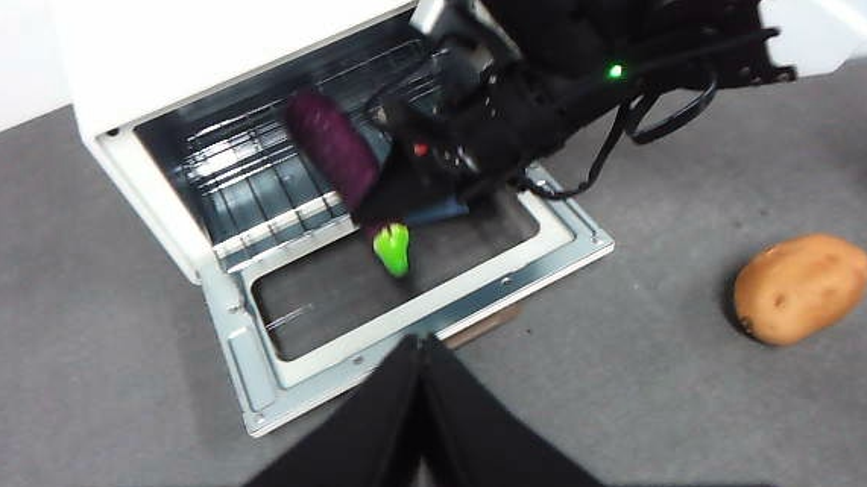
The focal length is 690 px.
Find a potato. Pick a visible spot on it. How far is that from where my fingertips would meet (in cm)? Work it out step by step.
Where the fingertips would meet: pixel (425, 383), depth: about 12.3 cm
Potato: pixel (805, 281), depth: about 45.0 cm
Forward = object depth - fingertip depth = 45.0 - 12.3 = 32.7 cm
Right of the fingertips: about 24.9 cm
Down from the fingertips: about 1.1 cm
Total distance = sqrt(forward^2 + right^2 + down^2) = sqrt(32.7^2 + 24.9^2 + 1.1^2) = 41.1 cm
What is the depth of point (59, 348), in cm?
58.6
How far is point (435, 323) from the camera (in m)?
0.489
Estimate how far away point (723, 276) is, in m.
0.525
